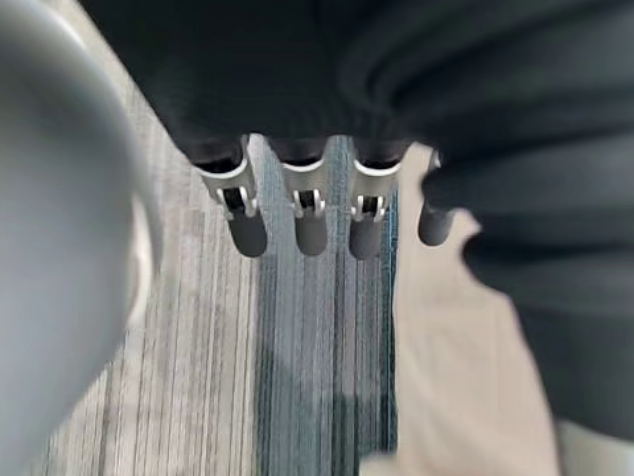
1. How far does the camera sit from point (102, 388)?
18.7 inches
2. Would you say point (241, 40) lies more than 4 inches from where the camera is?
no
3. depth of point (60, 460)
17.7 inches
4. whats closer to the camera point (198, 423) or point (226, 185)
point (226, 185)
